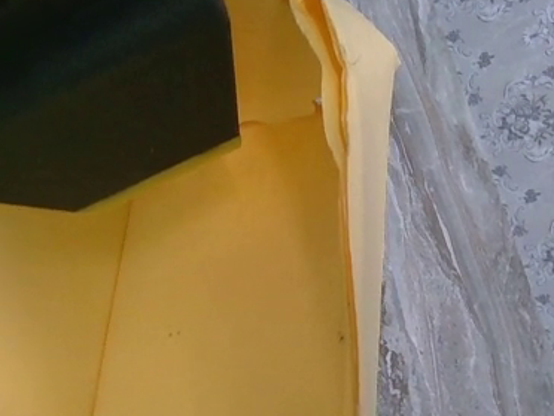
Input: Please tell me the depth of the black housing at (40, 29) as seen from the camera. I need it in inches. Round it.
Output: 3in.
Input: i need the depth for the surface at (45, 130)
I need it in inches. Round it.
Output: 4in.
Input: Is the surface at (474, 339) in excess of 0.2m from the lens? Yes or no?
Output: Yes.
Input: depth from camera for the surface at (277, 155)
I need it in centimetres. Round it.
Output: 16cm.
